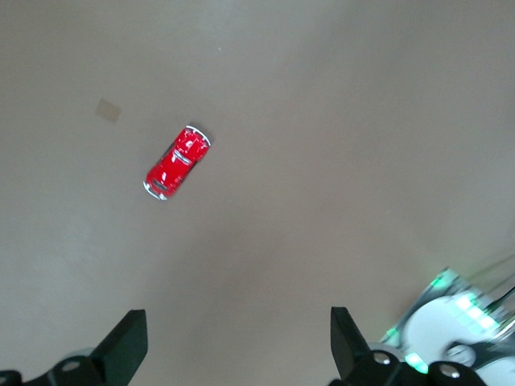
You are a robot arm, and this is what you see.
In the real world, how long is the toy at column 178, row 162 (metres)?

0.119

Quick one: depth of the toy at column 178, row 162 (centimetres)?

43.9

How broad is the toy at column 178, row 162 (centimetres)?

4.2

